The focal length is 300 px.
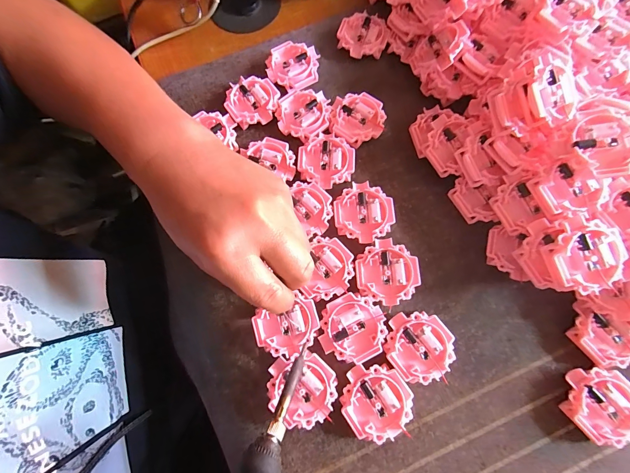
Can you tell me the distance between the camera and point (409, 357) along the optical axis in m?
0.24

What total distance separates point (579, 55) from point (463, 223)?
17.6cm

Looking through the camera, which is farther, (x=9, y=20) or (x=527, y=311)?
(x=527, y=311)

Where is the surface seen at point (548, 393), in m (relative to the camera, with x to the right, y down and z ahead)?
(0.188, 0.126, 0.240)

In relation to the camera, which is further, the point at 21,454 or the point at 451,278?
the point at 451,278

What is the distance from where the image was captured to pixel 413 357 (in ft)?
0.79

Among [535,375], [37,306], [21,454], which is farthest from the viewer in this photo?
[535,375]

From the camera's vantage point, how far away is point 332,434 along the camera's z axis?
0.775 ft

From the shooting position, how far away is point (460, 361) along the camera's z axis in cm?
24.7

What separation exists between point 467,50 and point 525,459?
34.3 centimetres

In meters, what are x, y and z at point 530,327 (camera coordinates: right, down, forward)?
(0.182, 0.077, 0.252)

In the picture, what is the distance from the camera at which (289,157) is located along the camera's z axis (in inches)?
11.02

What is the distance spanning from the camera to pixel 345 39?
1.024 feet

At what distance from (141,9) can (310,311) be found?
0.39m

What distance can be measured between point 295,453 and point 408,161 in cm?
27.1

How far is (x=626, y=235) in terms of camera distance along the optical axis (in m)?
0.22

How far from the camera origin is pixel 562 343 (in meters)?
0.25

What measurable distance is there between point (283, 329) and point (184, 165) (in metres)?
0.14

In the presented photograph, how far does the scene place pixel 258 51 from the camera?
0.33 metres

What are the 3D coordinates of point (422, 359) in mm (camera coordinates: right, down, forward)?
(86, 99, 240)

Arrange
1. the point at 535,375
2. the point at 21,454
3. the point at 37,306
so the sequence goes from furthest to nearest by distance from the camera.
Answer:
the point at 535,375, the point at 37,306, the point at 21,454

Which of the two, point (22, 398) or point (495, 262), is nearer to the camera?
point (22, 398)

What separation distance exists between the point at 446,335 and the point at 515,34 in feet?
0.90
